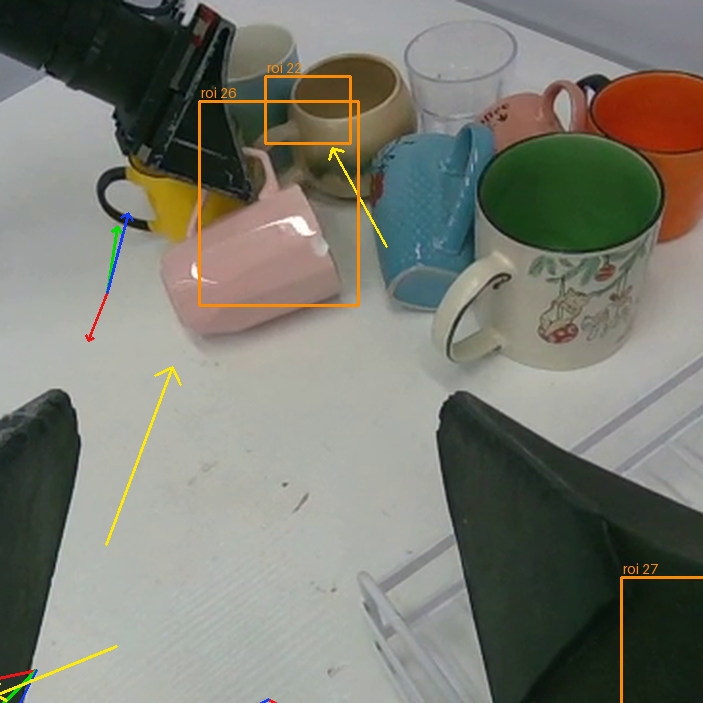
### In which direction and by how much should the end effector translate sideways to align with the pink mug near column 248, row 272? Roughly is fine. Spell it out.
Left by eleven millimetres

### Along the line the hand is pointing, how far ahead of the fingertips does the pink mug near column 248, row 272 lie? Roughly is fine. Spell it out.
Two hundred sixty-three millimetres

